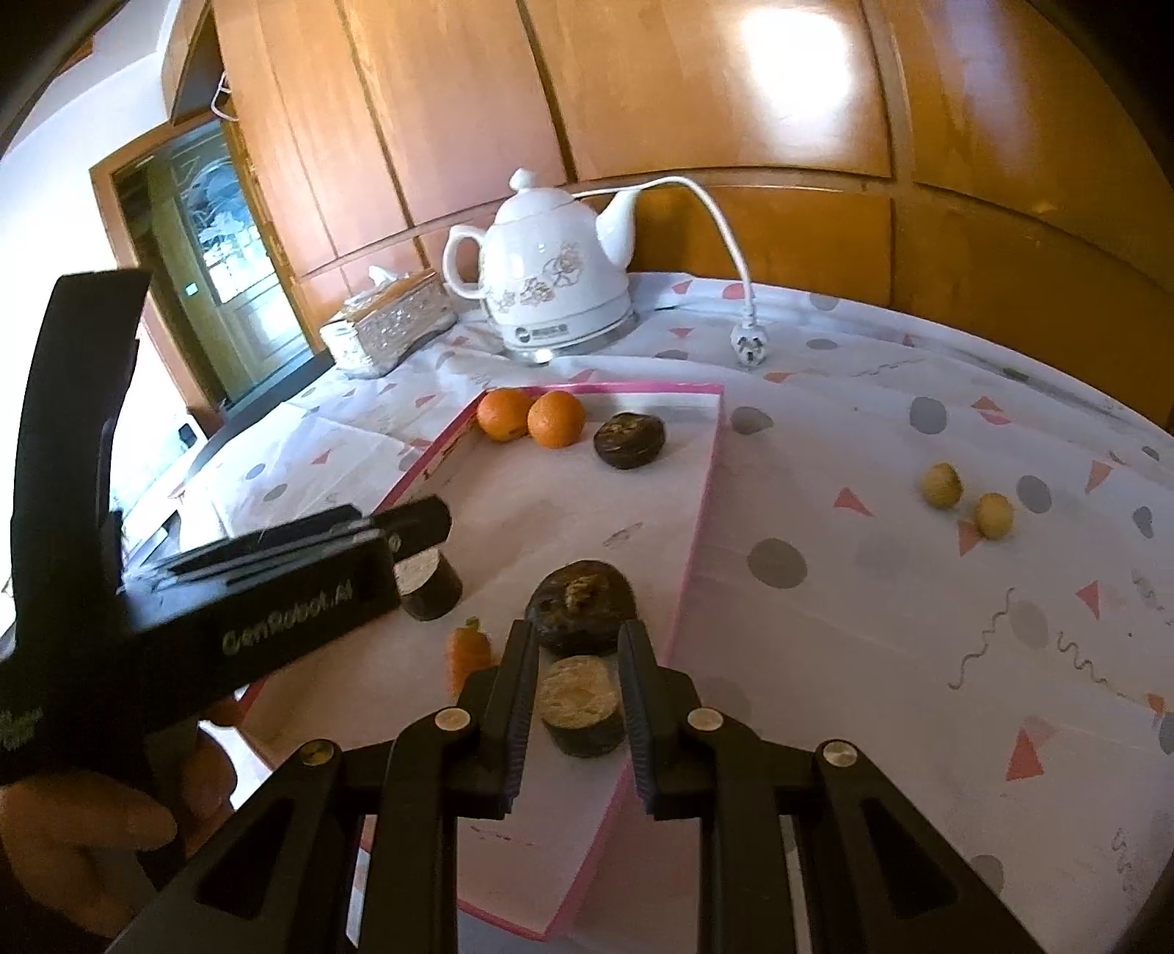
(1) To bring the yellow-green fruit at [939, 481] to the dark fruit at [629, 439], should the robot move it toward the left or the right side of the image? Format: JSON
Solution: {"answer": "left"}
(2) Going by the image alone, is the pink-rimmed tray at [532, 508] on the right or the left of the yellow-green fruit at [939, 481]? Format: JSON
Solution: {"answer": "left"}
(3) Does the dark fruit at [629, 439] measure over 4 inches across? Format: JSON
Solution: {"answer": false}
